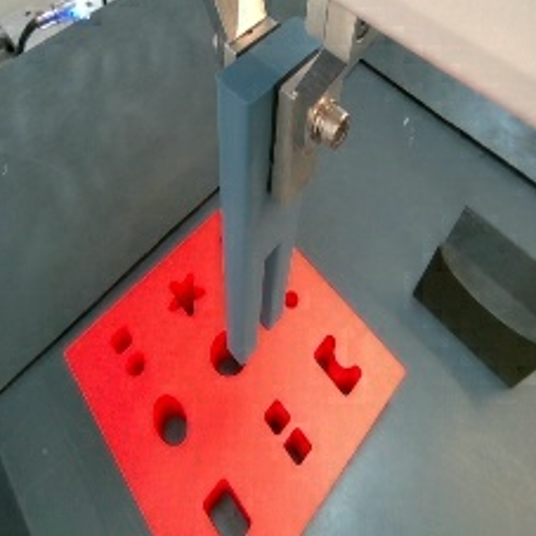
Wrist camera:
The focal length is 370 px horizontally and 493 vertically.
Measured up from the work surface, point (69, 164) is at 0.110 metres.
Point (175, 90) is 0.105 metres above the work surface.
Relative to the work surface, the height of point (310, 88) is 0.313 metres.
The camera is 0.383 metres above the work surface.
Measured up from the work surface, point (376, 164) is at 0.000 metres.
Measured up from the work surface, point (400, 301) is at 0.000 metres.
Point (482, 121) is 0.024 metres above the work surface.
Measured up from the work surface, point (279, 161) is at 0.290 metres.
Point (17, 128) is 0.154 metres above the work surface.
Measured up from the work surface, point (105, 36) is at 0.173 metres.
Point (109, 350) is 0.050 metres above the work surface.
